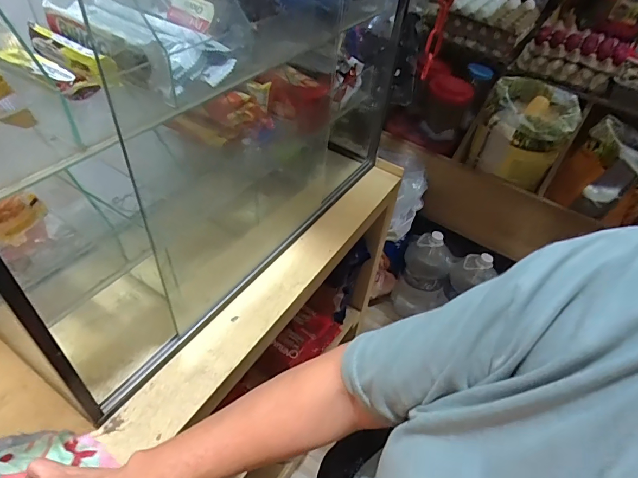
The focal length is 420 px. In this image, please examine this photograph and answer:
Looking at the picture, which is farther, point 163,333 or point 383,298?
point 383,298

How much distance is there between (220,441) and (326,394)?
10.0 cm

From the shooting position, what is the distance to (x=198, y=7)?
0.46 m

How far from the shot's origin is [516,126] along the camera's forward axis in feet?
4.09

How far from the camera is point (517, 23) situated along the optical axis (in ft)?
4.50

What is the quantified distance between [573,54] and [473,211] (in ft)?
1.85

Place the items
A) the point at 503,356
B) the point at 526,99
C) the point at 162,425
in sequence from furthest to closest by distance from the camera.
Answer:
the point at 526,99, the point at 162,425, the point at 503,356

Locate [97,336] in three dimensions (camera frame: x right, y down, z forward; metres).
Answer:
(-0.269, 0.118, 0.508)

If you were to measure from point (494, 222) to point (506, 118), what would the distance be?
0.34 metres

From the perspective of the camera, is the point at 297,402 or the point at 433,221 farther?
the point at 433,221

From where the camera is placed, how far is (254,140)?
59.7 cm

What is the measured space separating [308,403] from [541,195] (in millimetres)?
1223

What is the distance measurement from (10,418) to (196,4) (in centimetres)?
48.7

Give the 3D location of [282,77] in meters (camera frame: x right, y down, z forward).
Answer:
(-0.048, -0.216, 0.559)

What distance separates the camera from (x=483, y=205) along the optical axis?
1424mm

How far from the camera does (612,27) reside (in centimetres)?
139.1

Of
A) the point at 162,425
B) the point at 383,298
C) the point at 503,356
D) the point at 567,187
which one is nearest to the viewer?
the point at 503,356

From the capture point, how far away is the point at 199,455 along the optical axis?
358mm

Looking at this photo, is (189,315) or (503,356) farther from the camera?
(189,315)

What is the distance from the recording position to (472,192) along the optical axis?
1.43 metres

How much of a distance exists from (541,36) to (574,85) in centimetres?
23.0

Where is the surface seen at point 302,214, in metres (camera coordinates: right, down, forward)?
(-0.028, -0.042, 0.709)

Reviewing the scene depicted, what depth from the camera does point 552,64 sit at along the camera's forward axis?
51.61 inches
